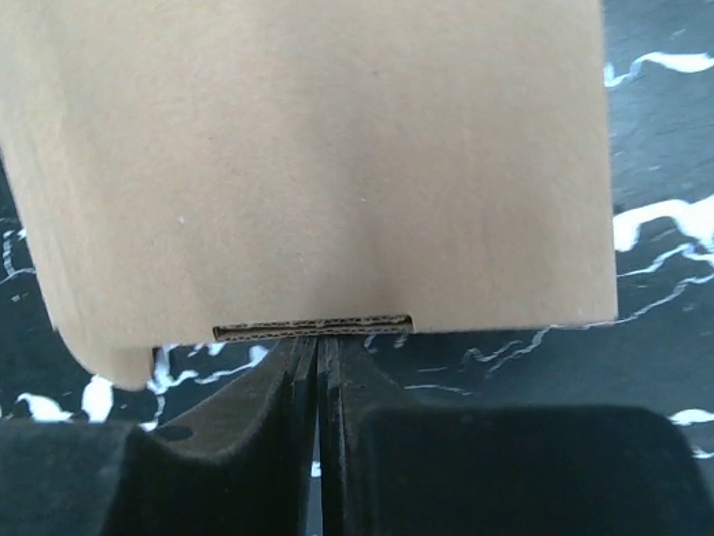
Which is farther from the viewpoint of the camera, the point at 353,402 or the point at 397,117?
the point at 397,117

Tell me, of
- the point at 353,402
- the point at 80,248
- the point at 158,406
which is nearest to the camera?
the point at 353,402

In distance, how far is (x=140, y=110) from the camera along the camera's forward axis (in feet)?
0.396

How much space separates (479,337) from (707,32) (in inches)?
3.47

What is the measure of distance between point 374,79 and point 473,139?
2.3cm

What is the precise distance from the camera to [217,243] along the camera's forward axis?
12.4cm

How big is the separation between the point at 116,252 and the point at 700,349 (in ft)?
0.485

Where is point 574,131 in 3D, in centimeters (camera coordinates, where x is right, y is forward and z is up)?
(4.2, 10.4, 2.6)

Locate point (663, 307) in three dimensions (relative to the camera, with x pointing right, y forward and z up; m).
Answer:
(0.076, 0.135, -0.010)

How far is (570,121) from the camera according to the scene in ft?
0.340

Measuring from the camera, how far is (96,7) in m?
0.117

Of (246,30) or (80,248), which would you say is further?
(80,248)

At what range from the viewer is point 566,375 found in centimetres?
14.6

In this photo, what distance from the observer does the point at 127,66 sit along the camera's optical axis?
0.389 ft

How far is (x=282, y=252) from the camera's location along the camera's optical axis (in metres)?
0.122

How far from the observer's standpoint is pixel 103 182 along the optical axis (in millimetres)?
128

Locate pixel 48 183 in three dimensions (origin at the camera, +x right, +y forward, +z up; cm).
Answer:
(-8.0, 13.7, 2.2)

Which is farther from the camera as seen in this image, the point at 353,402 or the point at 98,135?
the point at 98,135

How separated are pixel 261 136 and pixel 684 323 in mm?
112

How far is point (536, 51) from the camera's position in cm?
10.1

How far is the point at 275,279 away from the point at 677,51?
0.339ft

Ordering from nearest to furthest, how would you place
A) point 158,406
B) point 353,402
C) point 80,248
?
point 353,402 < point 80,248 < point 158,406

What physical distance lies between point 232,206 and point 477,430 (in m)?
0.098
